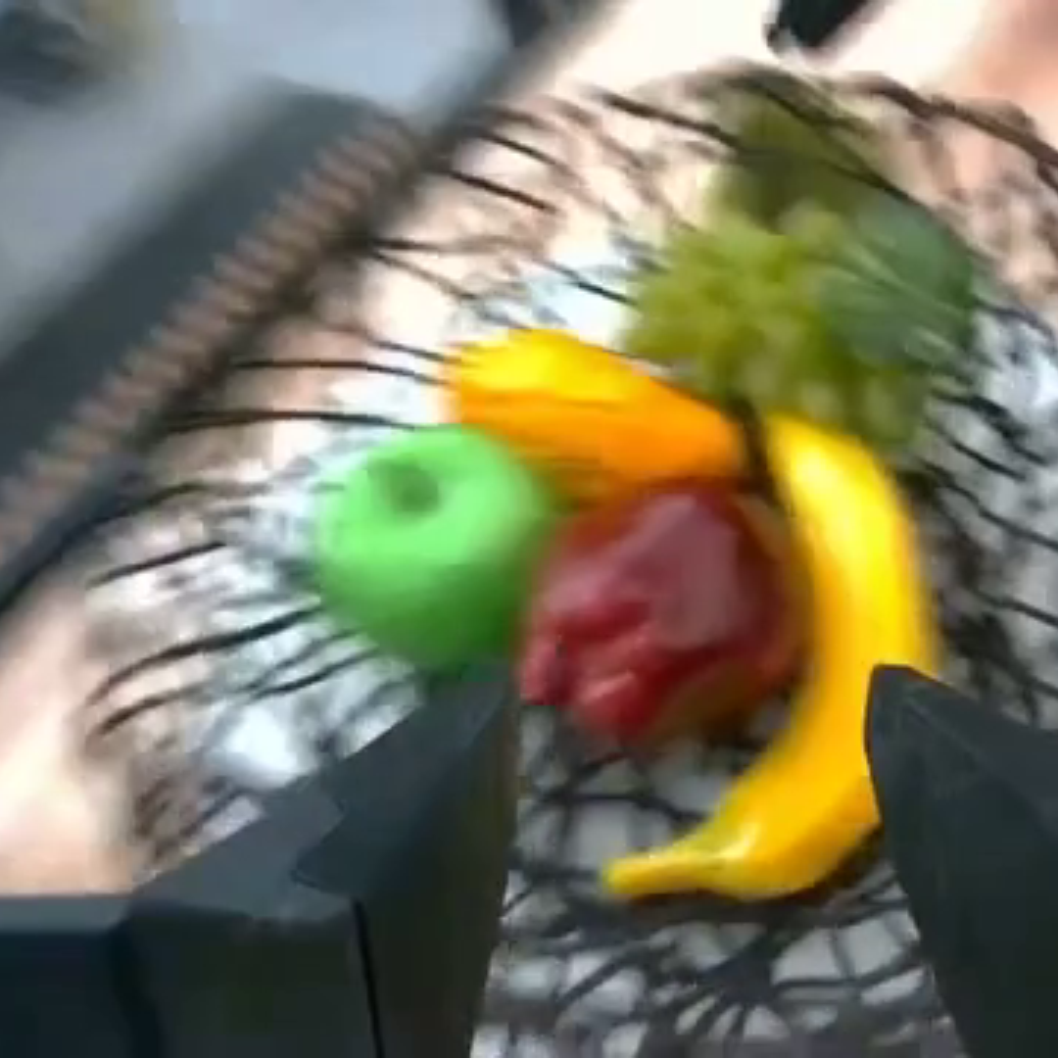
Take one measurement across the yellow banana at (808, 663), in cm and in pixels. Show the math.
Real size ≈ 13.4 cm
Edges: (725, 894), (880, 465)
Size in the image = √((880 − 725)² + (894 − 465)²) = 456 px
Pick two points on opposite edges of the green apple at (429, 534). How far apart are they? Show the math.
Real size ≈ 7.4 cm
Edges: (389, 650), (466, 431)
Size in the image = √((466 − 389)² + (650 − 431)²) = 232 px
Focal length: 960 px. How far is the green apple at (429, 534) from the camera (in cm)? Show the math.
Distance from the camera = focal length × real size / size in the image = 960 × 7.4 / 232 = 30.6 cm
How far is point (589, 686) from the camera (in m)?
0.260
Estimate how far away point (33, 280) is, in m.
2.086
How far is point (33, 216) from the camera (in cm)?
224.0
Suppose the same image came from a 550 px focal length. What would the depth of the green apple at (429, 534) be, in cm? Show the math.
Distance from the camera = focal length × real size / size in the image = 550 × 7.4 / 232 = 17.5 cm
